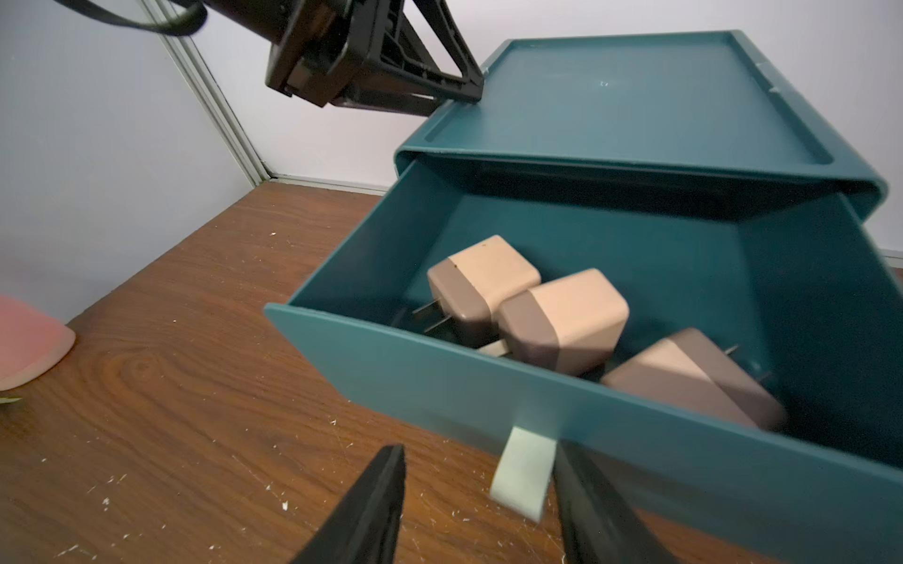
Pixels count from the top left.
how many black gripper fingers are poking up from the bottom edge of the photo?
there are two black fingers at the bottom edge.
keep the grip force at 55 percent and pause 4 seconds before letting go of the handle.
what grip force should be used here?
the grip force should be 55 percent.
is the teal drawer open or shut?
pulled open
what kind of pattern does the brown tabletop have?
it has a wood grain pattern with some pale specks and scratches on it.
